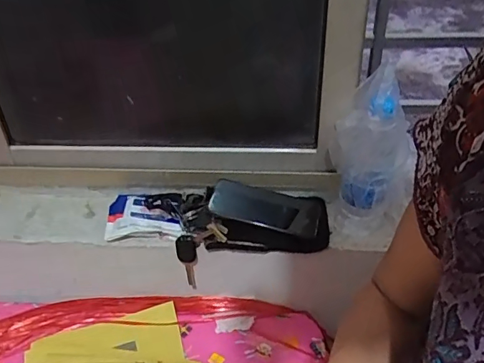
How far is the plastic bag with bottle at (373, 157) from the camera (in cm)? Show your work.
Endpoints: (379, 65), (396, 220)
True size ≈ 21.5 cm
Size in pixels = √((396 - 379)² + (220 - 65)²) = 156 px
Focal length ≈ 470 px
Distance = focal length · true size / size in pixels = 470 · 21.5 / 156 = 64.8 cm
